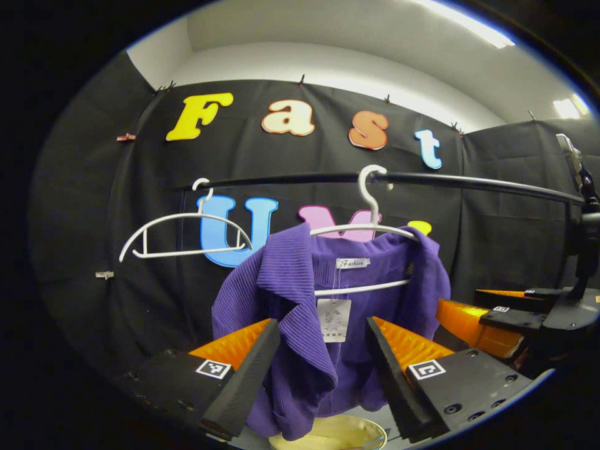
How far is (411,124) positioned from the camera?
85.4 cm

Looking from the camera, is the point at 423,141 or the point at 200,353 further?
the point at 423,141

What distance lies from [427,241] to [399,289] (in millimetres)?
100

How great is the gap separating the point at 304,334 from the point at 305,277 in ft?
0.211

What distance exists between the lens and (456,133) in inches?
34.68

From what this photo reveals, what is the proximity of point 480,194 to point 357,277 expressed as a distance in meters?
0.987

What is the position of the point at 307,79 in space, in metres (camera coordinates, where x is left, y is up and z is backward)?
(-0.012, 0.965, -0.876)

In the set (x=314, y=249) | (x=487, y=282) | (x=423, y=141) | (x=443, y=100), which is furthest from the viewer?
(x=443, y=100)

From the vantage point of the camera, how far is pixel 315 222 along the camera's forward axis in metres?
0.768

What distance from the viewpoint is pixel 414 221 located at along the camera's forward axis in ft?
2.610

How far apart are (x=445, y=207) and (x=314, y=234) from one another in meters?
0.929

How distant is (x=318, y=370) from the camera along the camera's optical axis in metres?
0.173

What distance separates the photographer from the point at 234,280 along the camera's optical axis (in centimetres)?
21.1

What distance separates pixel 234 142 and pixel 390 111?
32.83 inches

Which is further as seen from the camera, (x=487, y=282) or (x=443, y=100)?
(x=443, y=100)

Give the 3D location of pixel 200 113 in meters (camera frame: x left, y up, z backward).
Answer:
(0.502, 0.611, -0.745)

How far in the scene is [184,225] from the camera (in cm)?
73.9

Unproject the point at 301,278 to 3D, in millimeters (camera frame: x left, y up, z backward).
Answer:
(-1, -59, -188)

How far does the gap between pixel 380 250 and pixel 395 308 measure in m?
0.121

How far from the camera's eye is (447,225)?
0.804 metres

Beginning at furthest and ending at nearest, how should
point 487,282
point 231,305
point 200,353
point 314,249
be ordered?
1. point 487,282
2. point 314,249
3. point 231,305
4. point 200,353

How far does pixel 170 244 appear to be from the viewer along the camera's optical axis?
719 mm

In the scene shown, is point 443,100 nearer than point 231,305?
No
